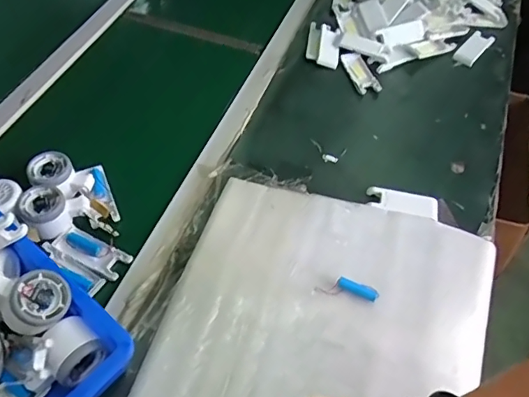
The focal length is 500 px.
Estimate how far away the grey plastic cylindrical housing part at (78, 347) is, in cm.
54.3
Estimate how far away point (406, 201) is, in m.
0.73
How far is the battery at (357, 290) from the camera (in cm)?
63.1
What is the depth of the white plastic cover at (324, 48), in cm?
94.4
